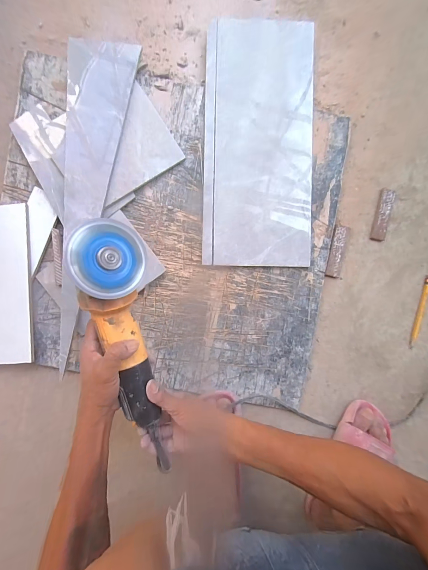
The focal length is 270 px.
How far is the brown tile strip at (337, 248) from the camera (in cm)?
50.5
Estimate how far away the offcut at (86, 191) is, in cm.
46.3
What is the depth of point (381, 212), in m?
0.499
